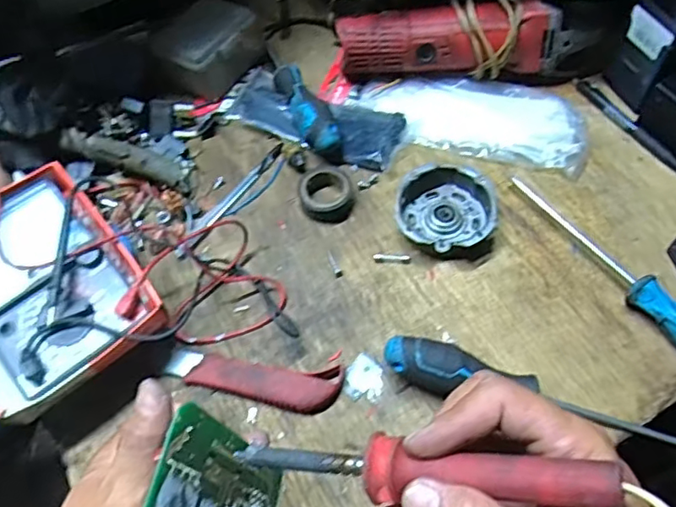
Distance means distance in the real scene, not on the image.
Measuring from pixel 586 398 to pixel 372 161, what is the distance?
273mm

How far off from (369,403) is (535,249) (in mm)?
193

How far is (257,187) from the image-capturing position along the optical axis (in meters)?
0.556

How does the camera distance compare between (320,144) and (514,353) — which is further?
(320,144)

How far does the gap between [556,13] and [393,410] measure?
384 millimetres

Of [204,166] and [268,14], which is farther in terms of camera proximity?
[268,14]

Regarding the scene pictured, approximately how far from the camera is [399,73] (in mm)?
596

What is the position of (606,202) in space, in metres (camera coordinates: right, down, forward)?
(0.239, -0.046, 0.515)

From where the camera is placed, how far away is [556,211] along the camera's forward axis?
0.498 metres

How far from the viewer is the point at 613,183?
1.719 feet

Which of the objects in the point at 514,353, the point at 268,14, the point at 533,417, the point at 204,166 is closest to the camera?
the point at 533,417

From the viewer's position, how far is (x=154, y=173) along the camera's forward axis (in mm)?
533

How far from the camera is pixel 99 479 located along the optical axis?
1.060 feet

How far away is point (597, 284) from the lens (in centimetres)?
48.0

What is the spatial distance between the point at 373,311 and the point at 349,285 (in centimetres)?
3.2

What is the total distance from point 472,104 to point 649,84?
0.524 ft

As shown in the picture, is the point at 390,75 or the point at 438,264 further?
the point at 390,75

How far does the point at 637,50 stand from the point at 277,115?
33.8cm

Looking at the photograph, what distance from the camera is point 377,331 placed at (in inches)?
18.71

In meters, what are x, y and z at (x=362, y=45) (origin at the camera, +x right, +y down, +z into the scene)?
(0.024, -0.199, 0.560)

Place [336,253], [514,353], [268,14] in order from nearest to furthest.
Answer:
1. [514,353]
2. [336,253]
3. [268,14]

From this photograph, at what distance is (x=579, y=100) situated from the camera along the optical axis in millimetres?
578

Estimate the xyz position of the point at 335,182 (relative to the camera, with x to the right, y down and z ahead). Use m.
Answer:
(-0.003, -0.064, 0.535)
